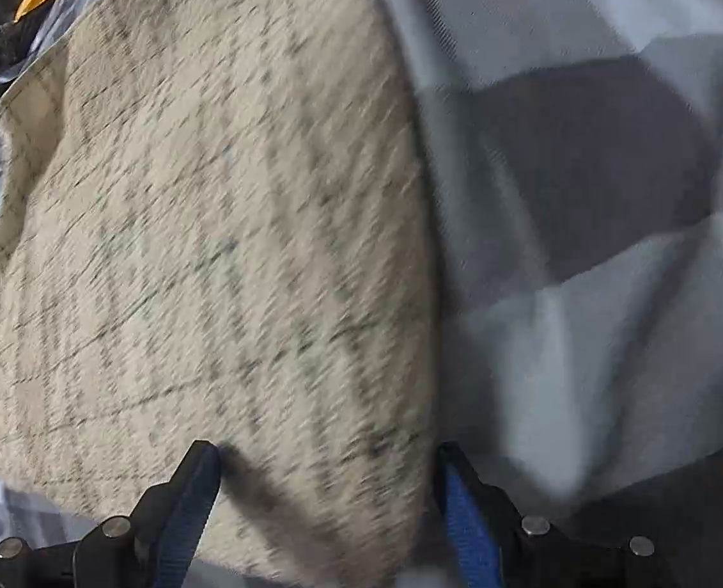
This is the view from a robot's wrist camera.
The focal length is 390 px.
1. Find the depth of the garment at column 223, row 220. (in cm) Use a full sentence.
Looking through the camera, the garment at column 223, row 220 is about 13.4 cm away.
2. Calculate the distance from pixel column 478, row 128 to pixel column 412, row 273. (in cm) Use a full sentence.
A straight line from pixel column 478, row 128 to pixel column 412, row 273 would be 5.6 cm long.
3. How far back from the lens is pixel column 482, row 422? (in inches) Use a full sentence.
Relative to the camera, pixel column 482, row 422 sits at a depth of 4.3 in.
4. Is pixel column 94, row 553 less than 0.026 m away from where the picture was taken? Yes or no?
No.
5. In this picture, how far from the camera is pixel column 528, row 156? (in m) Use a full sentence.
Pixel column 528, row 156 lies at roughly 0.112 m from the camera.
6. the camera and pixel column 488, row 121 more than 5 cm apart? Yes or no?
Yes.
